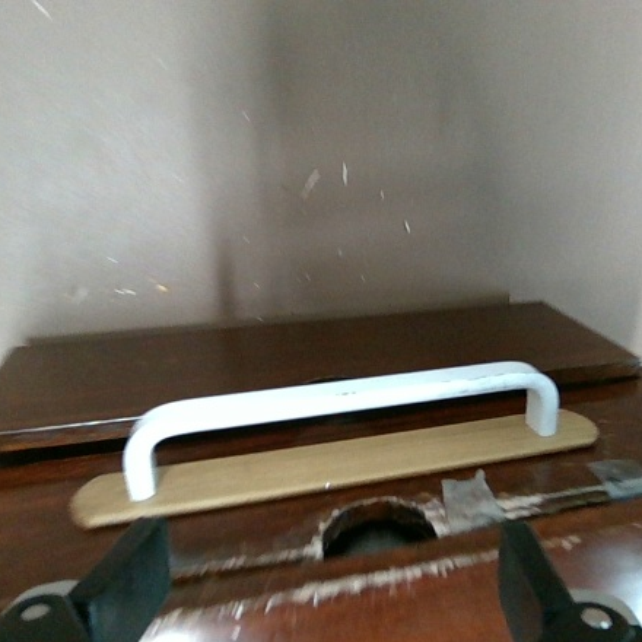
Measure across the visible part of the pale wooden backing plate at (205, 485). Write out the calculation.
Actual span ~ 20.7 cm
Edge pixels: (70, 505), (593, 424)
Apparent span = sqrt((593 - 70)**2 + (505 - 424)**2) = 529 px
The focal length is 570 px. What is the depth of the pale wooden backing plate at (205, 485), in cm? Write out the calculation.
Depth = focal length * actual span / apparent span = 570 * 20.7 / 529 = 22.3 cm
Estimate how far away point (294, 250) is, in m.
0.340
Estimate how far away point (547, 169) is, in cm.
35.7
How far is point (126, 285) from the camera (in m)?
0.324
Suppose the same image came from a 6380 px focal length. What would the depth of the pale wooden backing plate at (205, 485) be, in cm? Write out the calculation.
Depth = focal length * actual span / apparent span = 6380 * 20.7 / 529 = 249.7 cm
